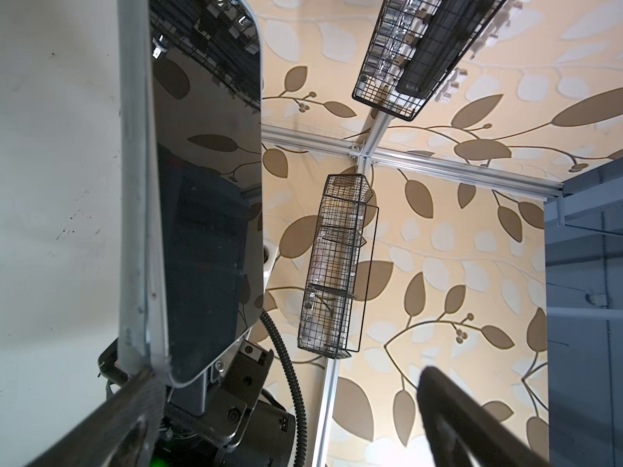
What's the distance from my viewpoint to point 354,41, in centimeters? Depth: 47.1 centimeters.
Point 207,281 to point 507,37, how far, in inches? Somewhere around 22.2 inches.
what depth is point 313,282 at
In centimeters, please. Roughly 56.7 centimeters from the viewpoint.
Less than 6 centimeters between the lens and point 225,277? no
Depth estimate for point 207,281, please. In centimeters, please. Maybe 11.0 centimeters.
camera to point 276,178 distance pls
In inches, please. Around 29.7 inches.
